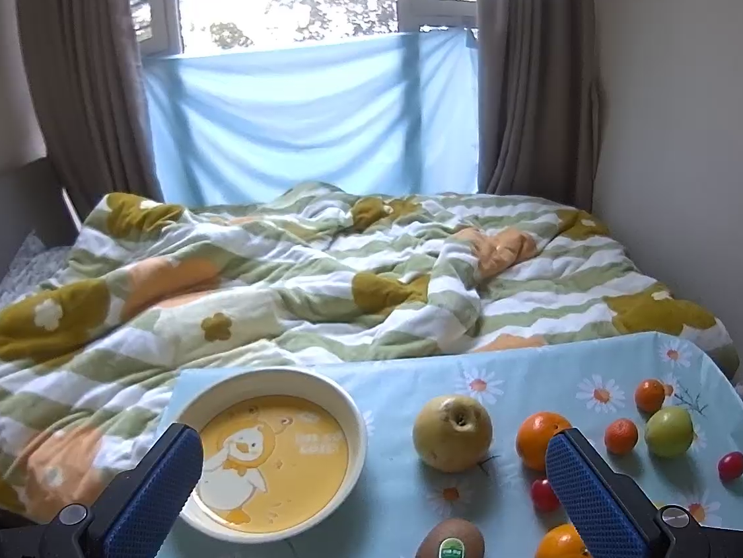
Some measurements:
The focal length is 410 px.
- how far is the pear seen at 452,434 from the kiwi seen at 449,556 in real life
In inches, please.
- About 4.1in.
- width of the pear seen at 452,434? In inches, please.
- Looks like 2.8in.
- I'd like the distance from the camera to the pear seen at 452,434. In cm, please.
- Somewhere near 32.4cm.
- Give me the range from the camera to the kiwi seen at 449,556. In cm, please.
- Estimated at 25.1cm.
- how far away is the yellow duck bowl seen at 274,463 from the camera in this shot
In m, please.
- About 0.357m.
